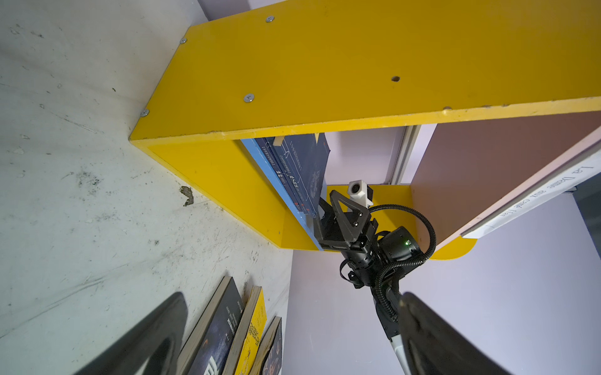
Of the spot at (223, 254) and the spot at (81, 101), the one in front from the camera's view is the spot at (81, 101).
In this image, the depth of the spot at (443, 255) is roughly 53.0 centimetres.
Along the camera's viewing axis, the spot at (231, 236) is 41.7 centimetres out.
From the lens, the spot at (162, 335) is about 7.6 centimetres away.
